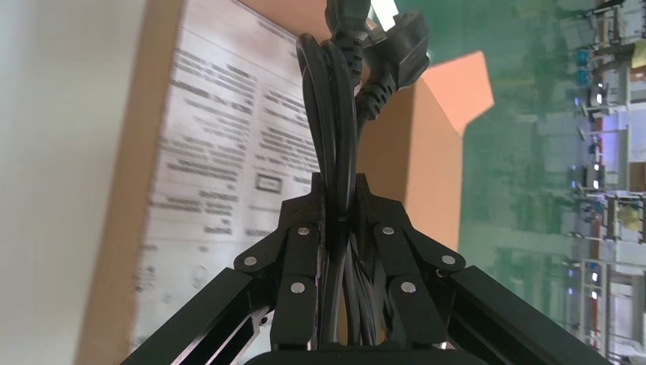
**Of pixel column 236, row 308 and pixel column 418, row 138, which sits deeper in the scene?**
pixel column 418, row 138

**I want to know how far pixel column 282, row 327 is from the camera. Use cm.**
7.5 cm

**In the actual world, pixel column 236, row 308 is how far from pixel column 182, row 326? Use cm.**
1.4 cm

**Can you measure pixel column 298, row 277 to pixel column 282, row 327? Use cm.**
1.6 cm

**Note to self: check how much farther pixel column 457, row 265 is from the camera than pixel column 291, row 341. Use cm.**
2.4 cm

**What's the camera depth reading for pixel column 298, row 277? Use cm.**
9.0 cm

